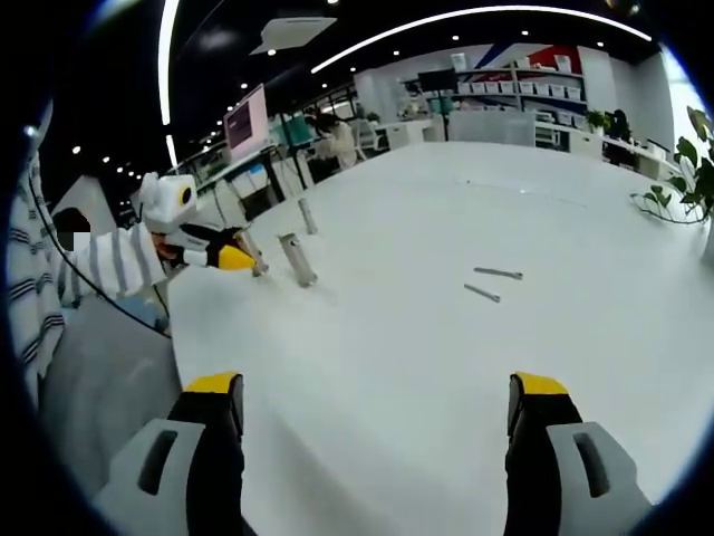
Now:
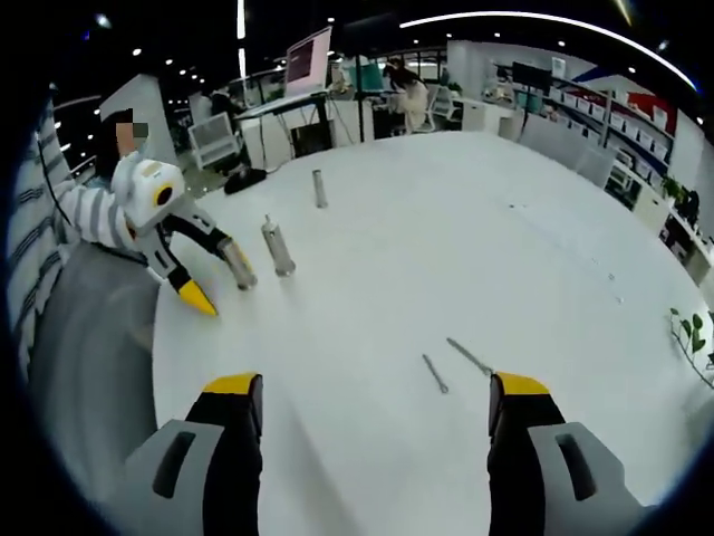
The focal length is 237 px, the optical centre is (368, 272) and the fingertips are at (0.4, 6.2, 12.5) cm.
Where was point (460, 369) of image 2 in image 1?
[498, 282]
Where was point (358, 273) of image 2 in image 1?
[375, 260]
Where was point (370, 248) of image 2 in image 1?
[374, 242]
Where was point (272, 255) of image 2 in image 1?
[294, 267]
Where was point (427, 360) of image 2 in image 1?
[470, 287]
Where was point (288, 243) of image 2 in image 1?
[305, 255]
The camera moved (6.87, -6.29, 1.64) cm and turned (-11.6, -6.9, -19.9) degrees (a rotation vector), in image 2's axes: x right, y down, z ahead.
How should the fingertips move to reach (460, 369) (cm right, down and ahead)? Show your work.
Match in image 1: (498, 282)
Lens distortion: large, but it mostly cancels out here
Without the rotation = (498, 282) rotated by (11.6, 6.9, 19.9) degrees = (532, 286)
Shift in y = 286 − 369 = -83 px
Pixels from centre = 286 − 272 = 14 px
Depth = (focal length × move down − pixels from centre × move ahead) / shift = (237 × (-6.29) − 14 × 1.64) / (-83) = (-1490.73 − 22.96) / (-83) = -1513.69 / (-83) = 18.2 cm
Right of the camera ≈ 7.9 cm
Down from the camera ≈ 8.3 cm
Offset = (right, down, depth) − fingertips = (7.9, 8.3, 18.2) − (0.4, 6.2, 12.5) = (7.5, 2.1, 5.7) cm
If I closed now, would that point be between the fingertips? no
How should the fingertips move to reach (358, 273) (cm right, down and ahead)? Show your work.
Match in image 1: (375, 260)
Lens distortion: small
Without the rotation = (375, 260) rotated by (11.6, 6.9, 19.9) degrees = (416, 220)
Shift in x = 416 − 358 = 58 px
Pixels from centre = 416 − 368 = 48 px
Depth = (focal length × move right − pixels from centre × move ahead) / shift = (237 × 6.87 − 48 × 1.64) / 58 = (1628.19 − 78.72) / 58 = 1549.47 / 58 = 26.7 cm
Right of the camera = (x − centre x) × depth / focal length = (358 − 368) × 26.7 / 237 = -1.1 cm
Down from the camera = (y − centre y) × depth / focal length = (273 − 272) × 26.7 / 237 = 0.1 cm
Offset = (right, down, depth) − fingertips = (-1.1, 0.1, 26.7) − (0.4, 6.2, 12.5) = (-1.5, -6.1, 14.2) cm
If I closed now, would that point be between the fingertips? no
